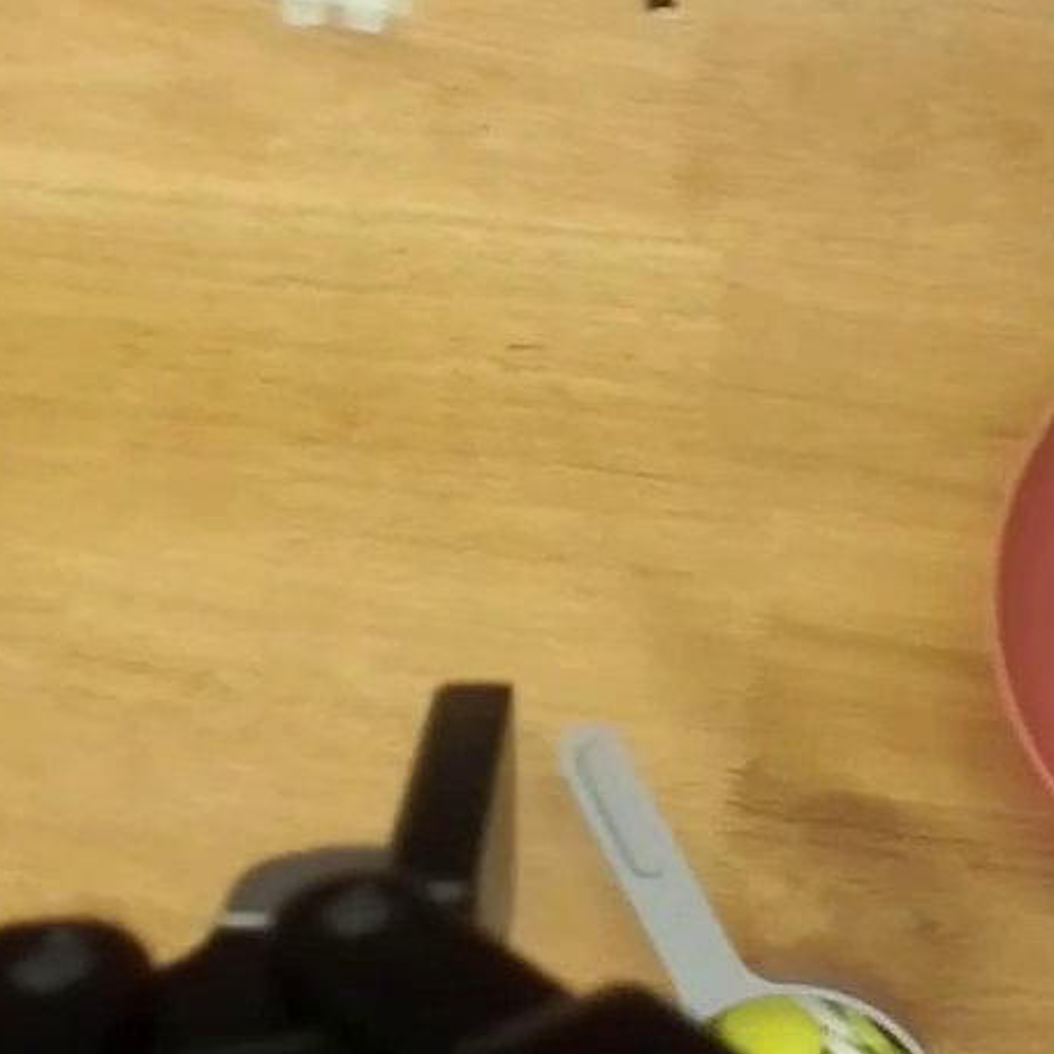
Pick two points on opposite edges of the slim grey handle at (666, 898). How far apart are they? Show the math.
Actual span ≈ 8.6 cm
Edge pixels: (568, 732), (731, 1007)
Span in the image = √((731 − 568)² + (1007 − 732)²) = 320 px
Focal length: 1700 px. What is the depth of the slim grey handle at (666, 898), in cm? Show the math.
Depth = focal length × actual span ÷ span in the image = 1700 × 8.6 ÷ 320 = 45.7 cm
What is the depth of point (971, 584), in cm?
50.6
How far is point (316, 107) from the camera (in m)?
0.516
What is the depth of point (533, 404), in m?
0.515
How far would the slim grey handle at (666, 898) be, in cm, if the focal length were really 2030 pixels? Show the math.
Depth = focal length × actual span ÷ span in the image = 2030 × 8.6 ÷ 320 = 54.6 cm
